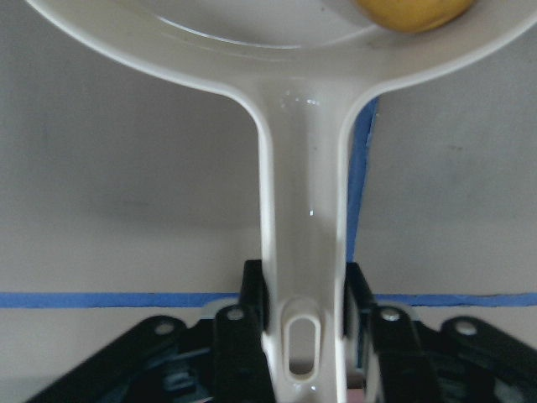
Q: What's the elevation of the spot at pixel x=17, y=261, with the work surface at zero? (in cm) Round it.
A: 0cm.
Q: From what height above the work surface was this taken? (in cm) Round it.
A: 20cm.
